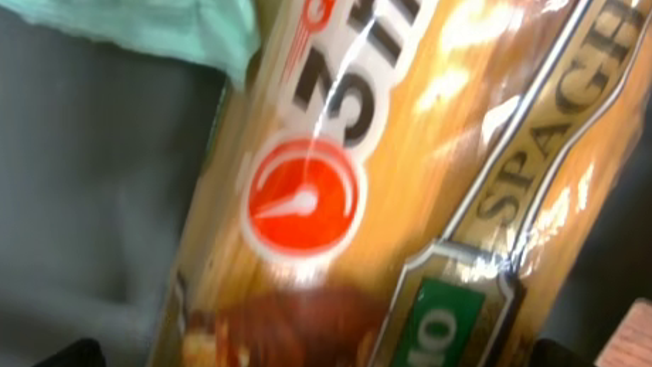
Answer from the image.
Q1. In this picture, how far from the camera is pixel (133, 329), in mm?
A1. 110 millimetres.

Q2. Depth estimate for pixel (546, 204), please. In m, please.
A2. 0.071 metres.

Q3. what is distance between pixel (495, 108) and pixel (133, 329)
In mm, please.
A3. 95 millimetres.

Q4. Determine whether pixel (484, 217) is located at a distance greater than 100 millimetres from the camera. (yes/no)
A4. No.

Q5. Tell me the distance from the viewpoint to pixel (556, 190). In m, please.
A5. 0.071 metres.

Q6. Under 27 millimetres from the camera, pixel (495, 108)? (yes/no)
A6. No.

